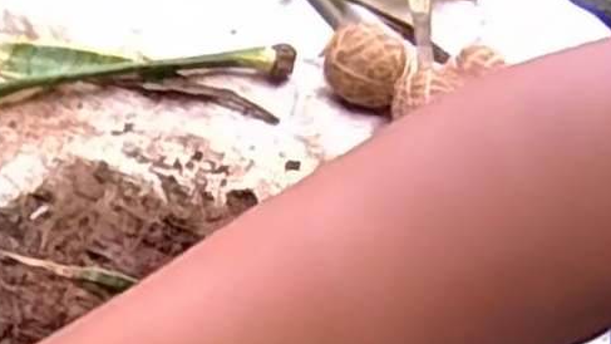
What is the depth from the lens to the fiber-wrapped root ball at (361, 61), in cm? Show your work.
Edge pixels: (378, 23), (346, 103)
Real span parallel to the image plane ≈ 6.9 cm
Span in pixels = √((378 − 346)² + (103 − 23)²) = 86 px
Focal length ≈ 990 px
Distance = focal length × real span ÷ span in pixels = 990 × 6.9 ÷ 86 = 79.4 cm
